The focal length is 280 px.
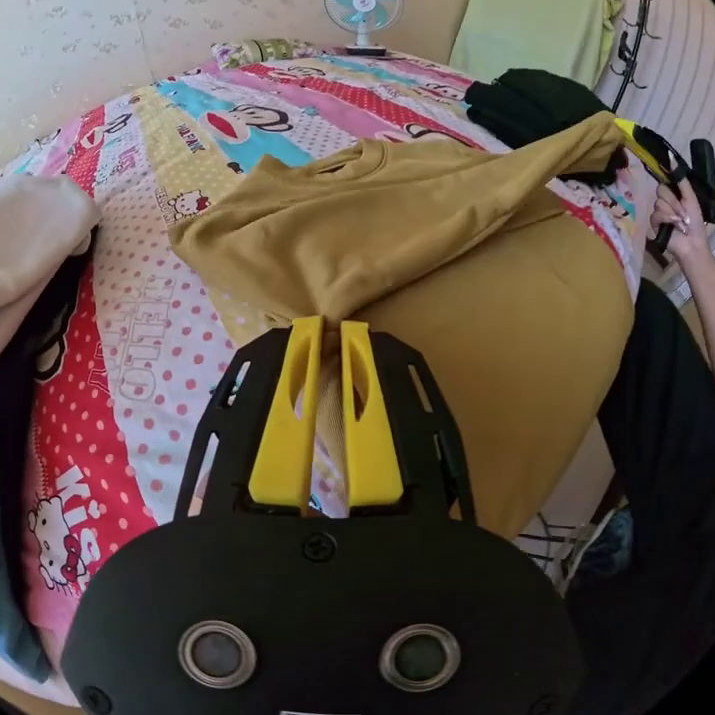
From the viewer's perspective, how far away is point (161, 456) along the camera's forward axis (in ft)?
0.565

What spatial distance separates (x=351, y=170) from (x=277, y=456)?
0.383 metres

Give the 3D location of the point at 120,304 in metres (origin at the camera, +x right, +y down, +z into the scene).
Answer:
(-0.242, -0.049, 0.222)

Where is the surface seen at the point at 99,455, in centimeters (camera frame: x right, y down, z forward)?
(-20.5, 8.7, 16.2)

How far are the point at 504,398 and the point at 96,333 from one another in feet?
1.266

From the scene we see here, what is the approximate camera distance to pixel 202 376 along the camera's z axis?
0.670ft

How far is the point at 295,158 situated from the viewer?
366 mm

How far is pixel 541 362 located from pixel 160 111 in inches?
40.40

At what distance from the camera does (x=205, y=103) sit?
478mm

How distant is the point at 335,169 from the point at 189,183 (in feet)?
0.709

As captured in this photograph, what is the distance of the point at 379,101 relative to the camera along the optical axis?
529 millimetres

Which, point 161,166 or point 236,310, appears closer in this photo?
point 236,310

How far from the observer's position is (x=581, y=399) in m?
0.218

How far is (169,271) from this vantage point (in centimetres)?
24.4

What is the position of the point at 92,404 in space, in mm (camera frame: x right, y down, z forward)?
(-231, 49, 179)

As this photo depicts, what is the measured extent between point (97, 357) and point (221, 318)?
0.448 feet

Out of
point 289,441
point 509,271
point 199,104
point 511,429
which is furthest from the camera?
point 199,104

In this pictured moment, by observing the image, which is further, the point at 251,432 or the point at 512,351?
the point at 512,351

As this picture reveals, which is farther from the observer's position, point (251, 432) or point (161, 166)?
point (161, 166)

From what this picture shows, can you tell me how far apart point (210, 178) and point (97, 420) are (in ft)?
1.145

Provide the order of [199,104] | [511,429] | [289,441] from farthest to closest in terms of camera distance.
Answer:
[199,104] > [511,429] > [289,441]

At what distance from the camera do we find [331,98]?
1.713ft

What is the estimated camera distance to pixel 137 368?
0.199 metres
